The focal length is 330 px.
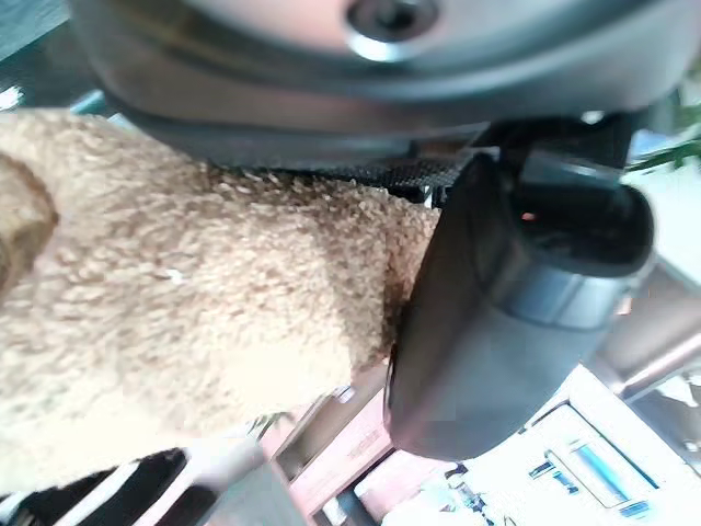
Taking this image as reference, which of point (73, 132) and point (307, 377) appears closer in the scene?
point (73, 132)

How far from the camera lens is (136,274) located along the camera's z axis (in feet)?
0.211

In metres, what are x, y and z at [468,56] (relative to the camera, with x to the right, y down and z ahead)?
(0.013, -0.029, 0.044)

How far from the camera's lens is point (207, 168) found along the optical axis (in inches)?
2.84

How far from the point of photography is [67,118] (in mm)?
63

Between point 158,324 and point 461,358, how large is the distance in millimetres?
59

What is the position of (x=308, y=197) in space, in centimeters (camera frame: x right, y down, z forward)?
(-1.4, -1.8, 7.6)

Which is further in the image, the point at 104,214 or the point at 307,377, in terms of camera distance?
the point at 307,377

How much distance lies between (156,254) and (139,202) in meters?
0.011

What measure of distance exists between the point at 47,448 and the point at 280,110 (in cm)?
7.6

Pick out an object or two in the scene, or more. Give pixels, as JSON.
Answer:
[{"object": "cloth", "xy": [186, 319]}]

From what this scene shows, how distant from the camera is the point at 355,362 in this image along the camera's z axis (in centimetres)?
8.7

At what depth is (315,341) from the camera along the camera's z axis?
8.1 cm

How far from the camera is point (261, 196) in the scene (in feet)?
0.238

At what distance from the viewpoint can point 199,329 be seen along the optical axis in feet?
0.224

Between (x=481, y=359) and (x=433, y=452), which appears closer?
(x=481, y=359)

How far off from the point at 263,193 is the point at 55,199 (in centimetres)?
3.7

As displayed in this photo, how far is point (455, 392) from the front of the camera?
0.221 ft
